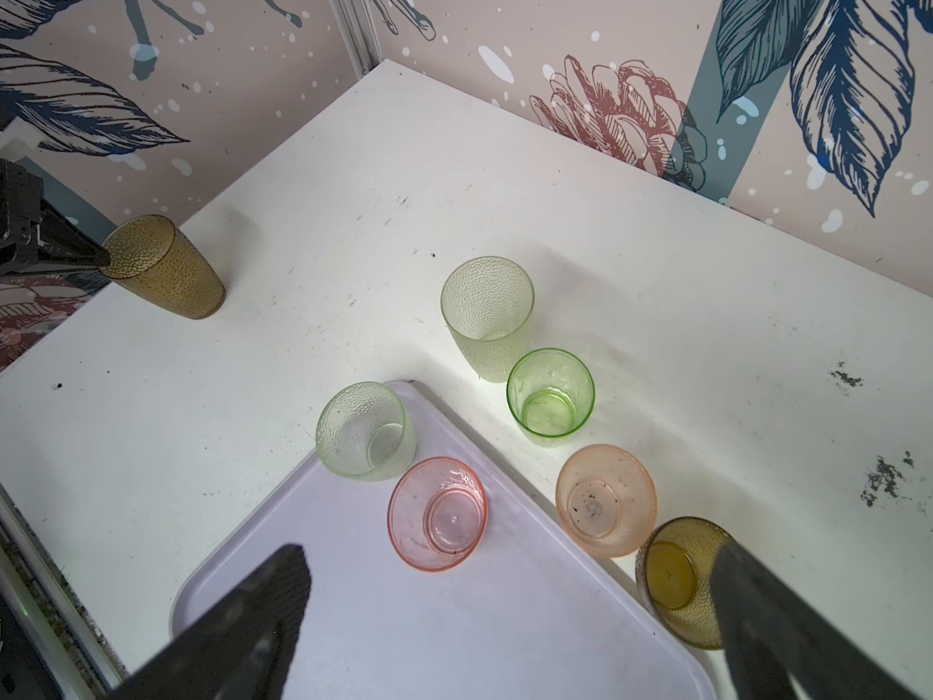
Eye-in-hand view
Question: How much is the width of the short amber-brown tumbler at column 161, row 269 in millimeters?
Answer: About 74 mm, judging by the image.

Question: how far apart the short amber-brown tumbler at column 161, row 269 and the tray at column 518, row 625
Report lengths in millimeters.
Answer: It's about 464 mm.

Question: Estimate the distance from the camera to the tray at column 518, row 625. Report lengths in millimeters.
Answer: Looks like 333 mm.

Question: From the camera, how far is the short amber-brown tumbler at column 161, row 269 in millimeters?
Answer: Roughly 415 mm from the viewpoint.

